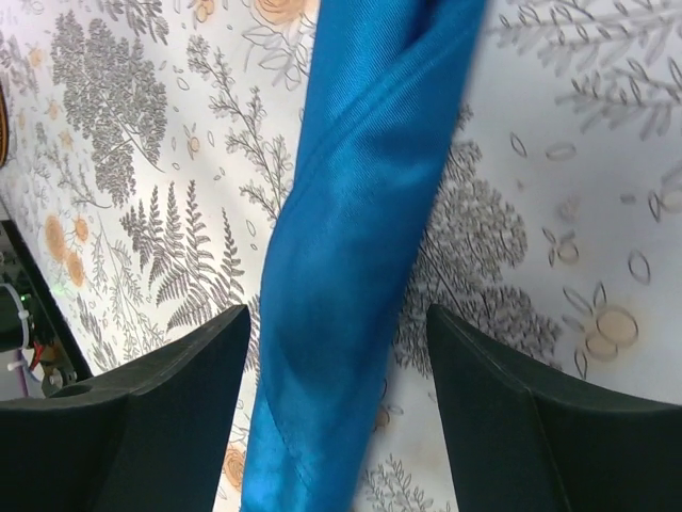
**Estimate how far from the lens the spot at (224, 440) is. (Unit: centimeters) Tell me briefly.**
The camera sees the spot at (224, 440) at a depth of 11.9 cm.

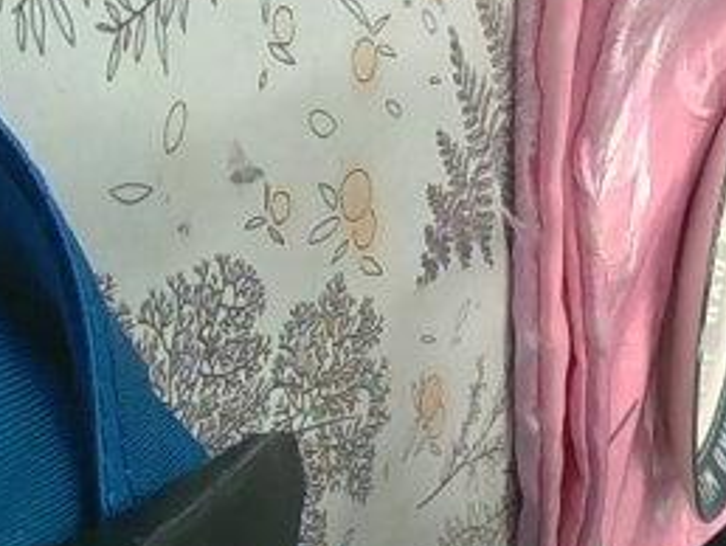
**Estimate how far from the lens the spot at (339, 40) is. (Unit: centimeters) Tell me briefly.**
The camera sees the spot at (339, 40) at a depth of 19.4 cm.

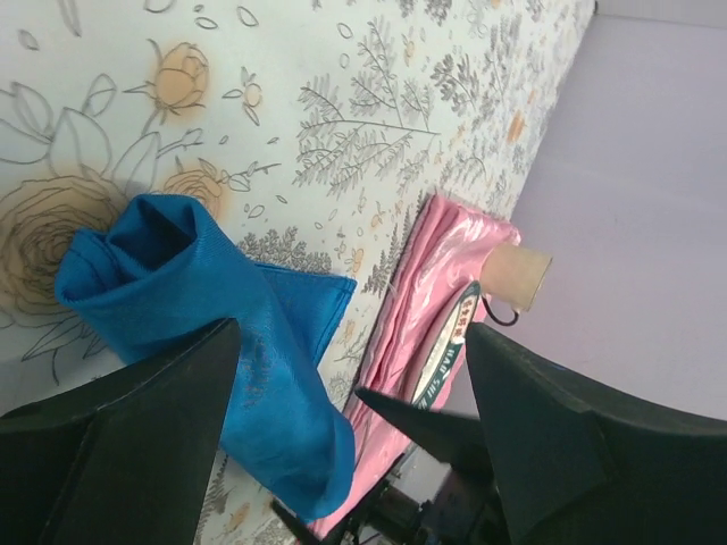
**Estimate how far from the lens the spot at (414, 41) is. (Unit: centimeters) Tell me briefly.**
The camera sees the spot at (414, 41) at a depth of 23.1 cm.

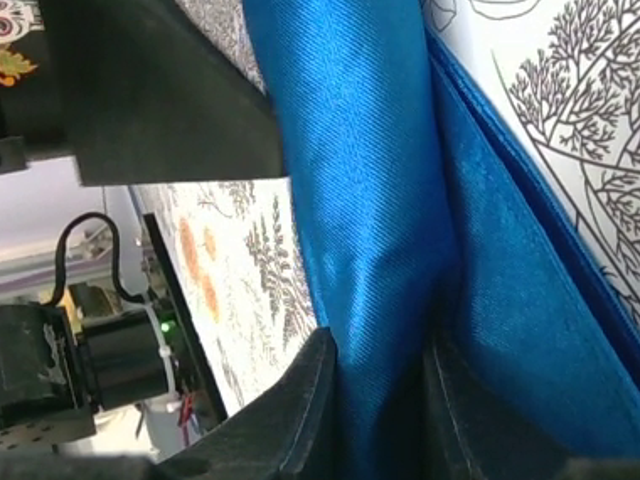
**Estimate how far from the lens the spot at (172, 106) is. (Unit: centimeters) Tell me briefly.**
The camera sees the spot at (172, 106) at a depth of 15.5 cm.

